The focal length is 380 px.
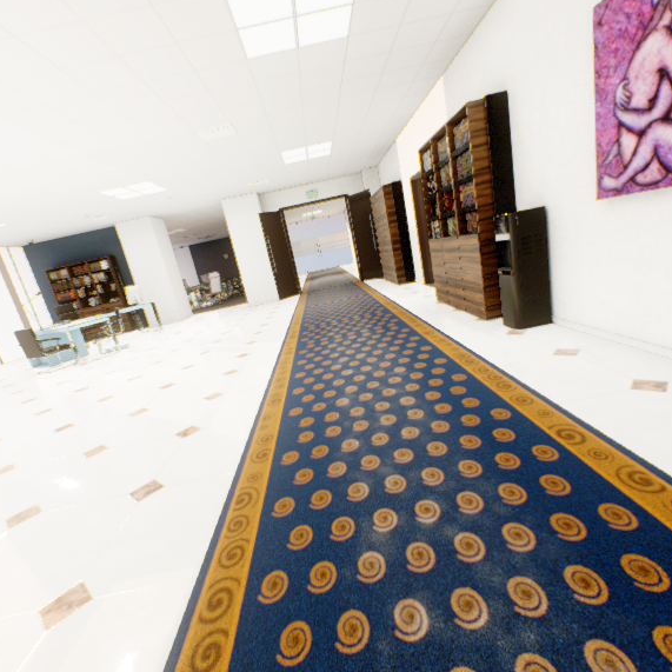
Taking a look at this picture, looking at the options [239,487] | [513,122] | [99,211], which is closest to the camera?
[239,487]

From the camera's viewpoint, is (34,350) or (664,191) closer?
(664,191)

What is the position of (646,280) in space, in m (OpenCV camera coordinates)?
(2.09, -0.36, 2.58)

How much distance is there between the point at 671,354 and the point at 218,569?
2.95m

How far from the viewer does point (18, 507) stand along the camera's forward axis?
228cm

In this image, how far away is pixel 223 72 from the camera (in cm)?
386

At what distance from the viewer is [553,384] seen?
8.05ft

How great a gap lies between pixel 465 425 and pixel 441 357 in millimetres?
1277

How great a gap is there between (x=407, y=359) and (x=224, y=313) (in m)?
8.25

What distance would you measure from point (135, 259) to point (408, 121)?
8.13m

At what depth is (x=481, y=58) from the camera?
4.12 m

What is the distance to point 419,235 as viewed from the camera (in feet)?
25.6

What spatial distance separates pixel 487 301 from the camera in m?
4.21

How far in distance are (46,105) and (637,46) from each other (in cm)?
482

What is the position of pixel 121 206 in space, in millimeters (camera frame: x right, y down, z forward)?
(-4875, -2919, 8658)

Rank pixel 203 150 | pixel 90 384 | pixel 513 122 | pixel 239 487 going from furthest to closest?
pixel 203 150 → pixel 90 384 → pixel 513 122 → pixel 239 487

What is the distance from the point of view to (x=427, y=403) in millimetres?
2534

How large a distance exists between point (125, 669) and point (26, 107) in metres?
4.73

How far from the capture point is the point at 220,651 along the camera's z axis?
113 centimetres

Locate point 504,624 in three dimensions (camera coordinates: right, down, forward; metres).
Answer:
(0.48, 0.83, 1.05)

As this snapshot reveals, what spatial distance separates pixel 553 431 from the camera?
193cm

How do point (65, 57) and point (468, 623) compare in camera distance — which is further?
point (65, 57)
